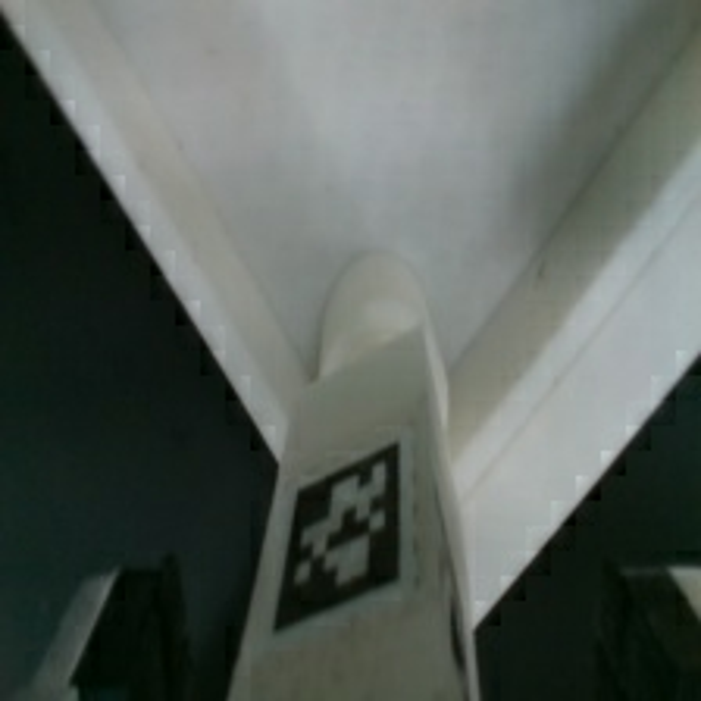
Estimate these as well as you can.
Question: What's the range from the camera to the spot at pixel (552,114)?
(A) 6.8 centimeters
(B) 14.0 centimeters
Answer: B

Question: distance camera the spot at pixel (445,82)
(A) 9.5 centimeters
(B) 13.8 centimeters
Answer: B

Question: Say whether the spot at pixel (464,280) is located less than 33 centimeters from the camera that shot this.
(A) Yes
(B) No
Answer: A

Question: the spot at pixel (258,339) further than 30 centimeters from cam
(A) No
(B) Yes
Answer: A

